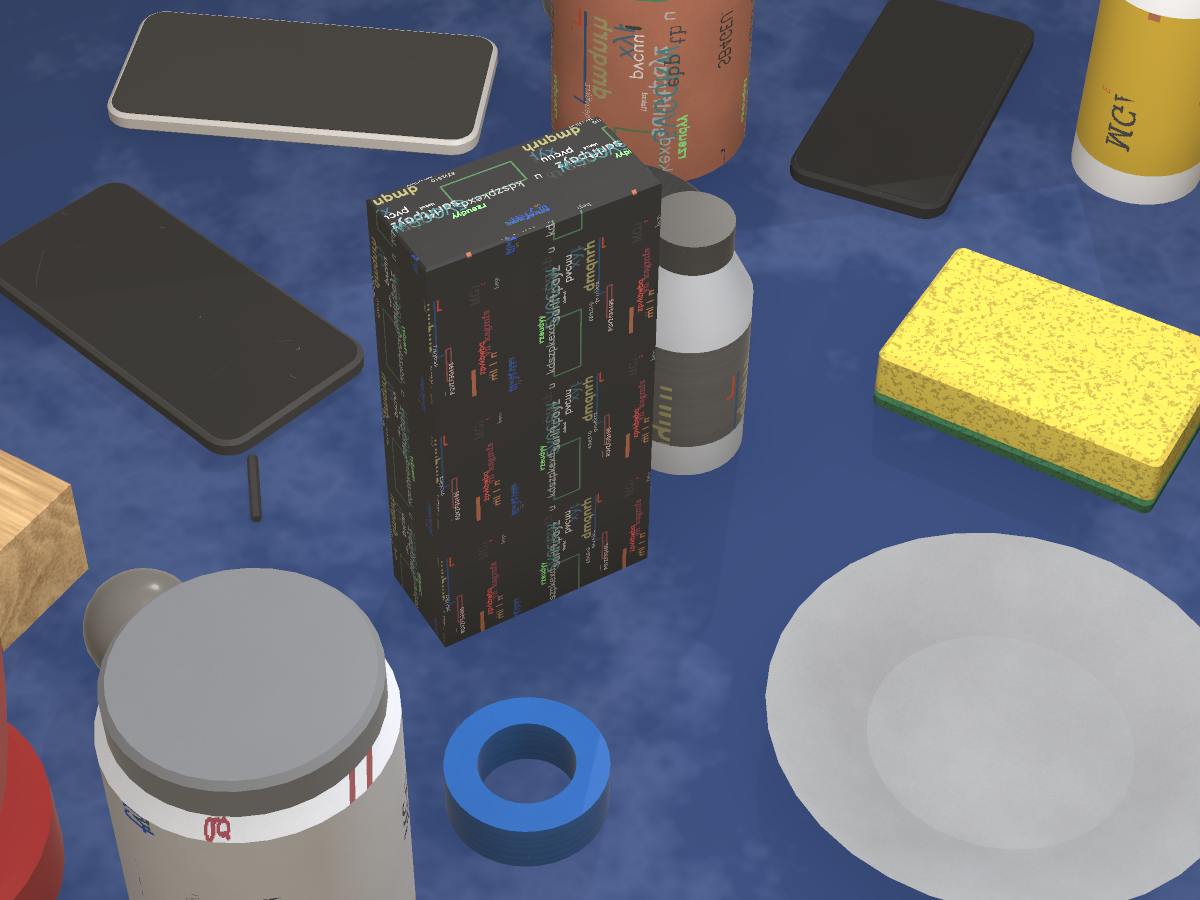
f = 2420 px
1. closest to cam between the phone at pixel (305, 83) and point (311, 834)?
Point (311, 834)
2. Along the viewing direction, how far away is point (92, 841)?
Approx. 77.8 cm
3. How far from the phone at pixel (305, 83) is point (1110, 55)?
Approx. 34.0 cm
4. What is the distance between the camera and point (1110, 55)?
Approx. 96.9 cm
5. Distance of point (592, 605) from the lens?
Approx. 85.0 cm
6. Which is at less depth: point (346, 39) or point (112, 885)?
Point (112, 885)
